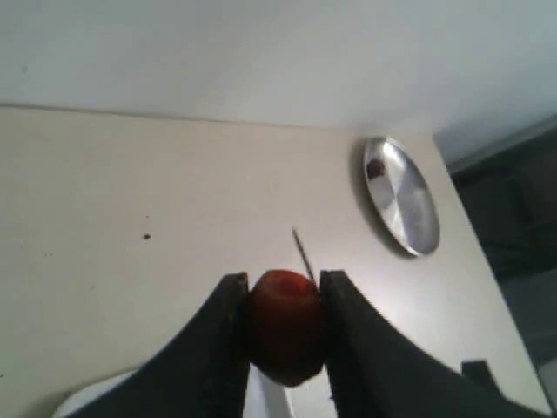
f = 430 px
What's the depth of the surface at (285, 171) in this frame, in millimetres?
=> 505 millimetres
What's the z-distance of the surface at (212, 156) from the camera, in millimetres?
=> 433 millimetres
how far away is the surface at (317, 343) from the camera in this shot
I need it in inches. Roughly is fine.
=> 4 inches
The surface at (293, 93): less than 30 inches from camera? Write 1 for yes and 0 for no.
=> 1
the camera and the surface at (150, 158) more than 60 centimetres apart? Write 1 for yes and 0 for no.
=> 0
